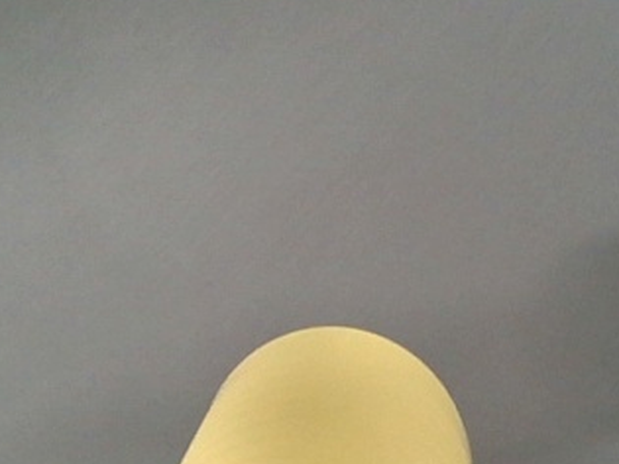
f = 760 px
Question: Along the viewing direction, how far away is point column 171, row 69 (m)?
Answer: About 0.333 m.

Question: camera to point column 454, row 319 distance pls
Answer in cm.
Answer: Around 32.2 cm.

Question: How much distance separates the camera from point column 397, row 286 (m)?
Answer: 0.326 m from the camera.

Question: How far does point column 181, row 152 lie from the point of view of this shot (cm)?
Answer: 33.9 cm, roughly.

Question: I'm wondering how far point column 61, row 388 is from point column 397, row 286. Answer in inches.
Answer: Approximately 7.0 in.

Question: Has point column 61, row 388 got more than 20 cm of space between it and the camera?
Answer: yes

